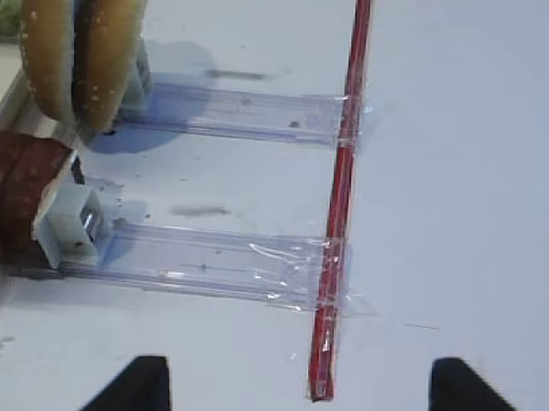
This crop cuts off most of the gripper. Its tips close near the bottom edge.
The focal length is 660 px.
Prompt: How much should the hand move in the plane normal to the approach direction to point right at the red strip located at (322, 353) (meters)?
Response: right by 0.011 meters, then down by 0.095 meters

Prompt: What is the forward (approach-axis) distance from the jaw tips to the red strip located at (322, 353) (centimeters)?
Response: 16.5 centimeters

